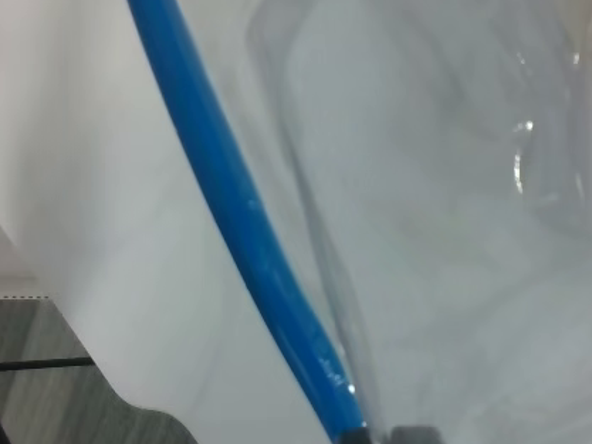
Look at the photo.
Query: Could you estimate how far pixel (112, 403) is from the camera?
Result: ~171.7 centimeters
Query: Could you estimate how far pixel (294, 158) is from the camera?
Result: ~34.2 centimeters
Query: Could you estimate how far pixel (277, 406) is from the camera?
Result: ~34.2 centimeters
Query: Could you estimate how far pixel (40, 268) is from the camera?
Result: ~49.8 centimeters
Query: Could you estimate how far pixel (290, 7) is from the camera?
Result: ~35.2 centimeters
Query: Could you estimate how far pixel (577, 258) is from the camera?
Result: ~24.7 centimeters
